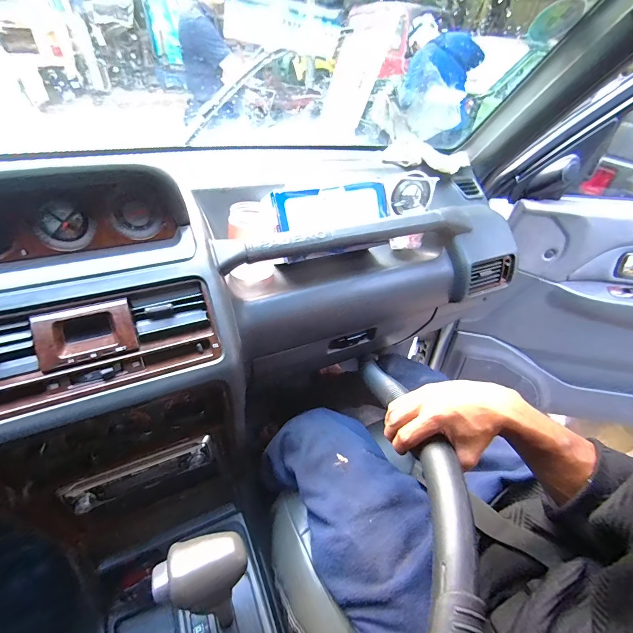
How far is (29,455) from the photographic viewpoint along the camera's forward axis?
36.4 cm

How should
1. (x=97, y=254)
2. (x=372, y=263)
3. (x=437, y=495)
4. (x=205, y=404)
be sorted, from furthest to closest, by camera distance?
(x=372, y=263)
(x=205, y=404)
(x=97, y=254)
(x=437, y=495)

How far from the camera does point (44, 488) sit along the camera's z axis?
39.3cm

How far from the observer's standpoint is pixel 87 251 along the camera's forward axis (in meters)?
0.396

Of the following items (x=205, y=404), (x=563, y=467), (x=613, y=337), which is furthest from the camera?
(x=613, y=337)

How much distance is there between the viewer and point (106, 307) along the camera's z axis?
1.193 feet

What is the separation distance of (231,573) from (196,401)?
192mm

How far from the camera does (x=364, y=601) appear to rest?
1.326 feet

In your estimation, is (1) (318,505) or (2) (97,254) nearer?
(2) (97,254)

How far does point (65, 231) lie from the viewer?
0.386 meters

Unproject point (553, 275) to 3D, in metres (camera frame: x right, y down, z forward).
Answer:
(0.582, -0.101, 0.825)

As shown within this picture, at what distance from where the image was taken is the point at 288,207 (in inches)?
18.82

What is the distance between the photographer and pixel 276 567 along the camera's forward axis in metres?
0.487

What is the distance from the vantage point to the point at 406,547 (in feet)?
1.389

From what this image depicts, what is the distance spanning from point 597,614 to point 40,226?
62.5 cm

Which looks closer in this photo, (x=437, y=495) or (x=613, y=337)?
(x=437, y=495)

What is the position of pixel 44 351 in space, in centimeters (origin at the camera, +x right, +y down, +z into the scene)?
(-27.6, 3.5, 34.0)

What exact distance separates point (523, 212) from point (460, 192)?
20.7cm

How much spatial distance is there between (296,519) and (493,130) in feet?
2.500

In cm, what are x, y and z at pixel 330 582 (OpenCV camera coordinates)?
(1.7, 34.2, 43.1)

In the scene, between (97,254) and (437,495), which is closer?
(437,495)

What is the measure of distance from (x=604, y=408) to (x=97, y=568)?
1384 mm

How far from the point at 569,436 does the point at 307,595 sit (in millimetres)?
377
